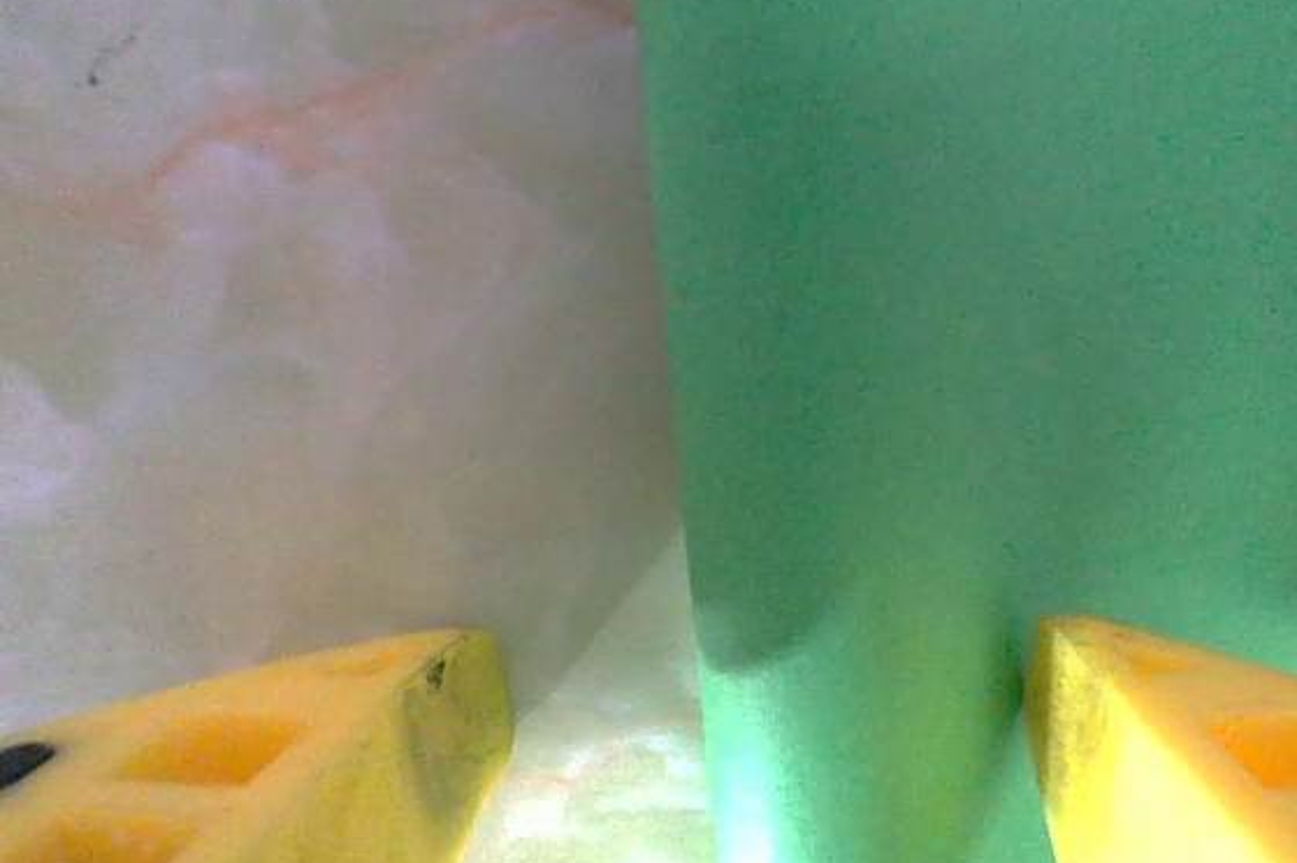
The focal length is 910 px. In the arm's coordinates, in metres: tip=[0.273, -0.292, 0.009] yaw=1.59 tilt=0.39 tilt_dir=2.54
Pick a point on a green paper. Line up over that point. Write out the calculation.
Green paper: pixel (1063, 75)
Where the gripper would land: (752, 602)
Gap right in the picture: about 0.028 m
Gap up in the picture: about 0.053 m
Picture right, in the arm's axes = (cos(yaw), sin(yaw)) = (cos(1.59), sin(1.59)) = (-0.019, 1.000)
Picture up, in the arm's axes = (-sin(yaw), cos(yaw)) = (-1.000, -0.019)
Move = gap right * picture right + gap up * picture up = 0.028 * (-0.019, 1.000) + 0.053 * (-1.000, -0.019) = (-0.054, 0.027) m
Goal = tip + move = (0.273, -0.292) + (-0.054, 0.027) = (0.219, -0.265) m
Length of the move = sqrt((-0.054)^2 + 0.027^2) = 0.060 m
Already lined up (within 0.02 m)? 0.060 >= 0.02, so no
